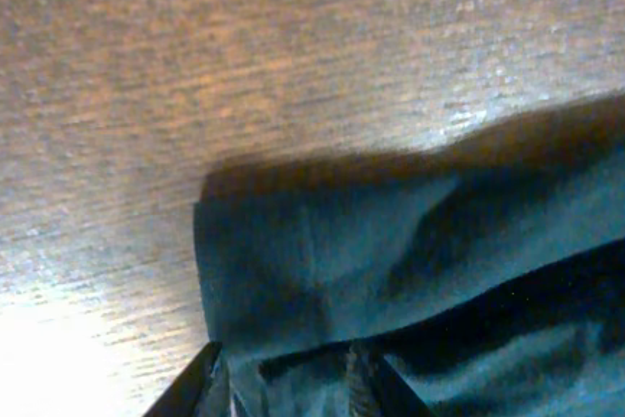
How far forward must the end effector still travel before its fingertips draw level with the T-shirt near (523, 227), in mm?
18 millimeters
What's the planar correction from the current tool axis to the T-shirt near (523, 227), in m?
0.051 meters to the right / 0.022 meters up
